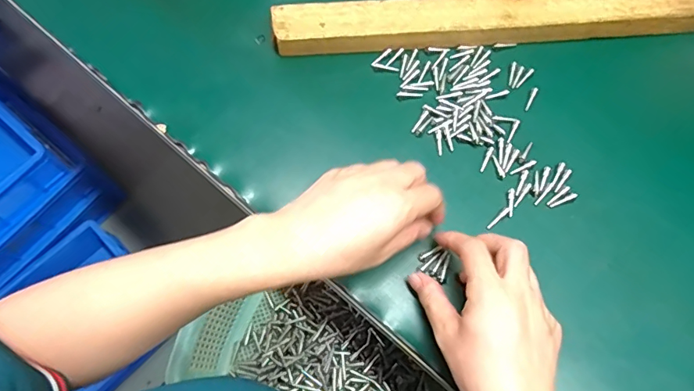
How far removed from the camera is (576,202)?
0.393 m

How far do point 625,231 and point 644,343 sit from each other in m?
0.090

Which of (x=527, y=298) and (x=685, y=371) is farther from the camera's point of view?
(x=685, y=371)

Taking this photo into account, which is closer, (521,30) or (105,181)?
(521,30)

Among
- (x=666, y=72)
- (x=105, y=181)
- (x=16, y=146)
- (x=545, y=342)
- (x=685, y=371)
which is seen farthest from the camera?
(x=105, y=181)

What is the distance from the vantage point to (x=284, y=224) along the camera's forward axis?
302 millimetres

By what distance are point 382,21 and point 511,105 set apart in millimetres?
141

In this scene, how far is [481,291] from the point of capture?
304mm

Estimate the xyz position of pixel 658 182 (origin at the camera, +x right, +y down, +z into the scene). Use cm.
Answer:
(27.0, -1.1, 40.0)

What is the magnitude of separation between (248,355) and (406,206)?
10.95 inches

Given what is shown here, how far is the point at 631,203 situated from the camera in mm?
393

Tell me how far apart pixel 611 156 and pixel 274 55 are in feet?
1.050

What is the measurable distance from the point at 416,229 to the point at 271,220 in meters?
0.109

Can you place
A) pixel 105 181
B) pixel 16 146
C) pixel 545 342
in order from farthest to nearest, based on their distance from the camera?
pixel 105 181, pixel 16 146, pixel 545 342

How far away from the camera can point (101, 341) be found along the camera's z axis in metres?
0.290

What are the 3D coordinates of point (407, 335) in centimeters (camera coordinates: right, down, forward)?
(4.6, 10.7, 35.2)

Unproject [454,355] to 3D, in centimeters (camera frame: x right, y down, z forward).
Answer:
(7.1, 10.5, 30.2)

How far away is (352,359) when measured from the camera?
449 mm

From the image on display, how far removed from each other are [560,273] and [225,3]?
0.399 m

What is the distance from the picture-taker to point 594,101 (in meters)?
0.428

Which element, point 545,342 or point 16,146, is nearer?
point 545,342

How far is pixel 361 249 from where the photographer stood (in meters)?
0.299

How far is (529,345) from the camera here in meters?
0.289
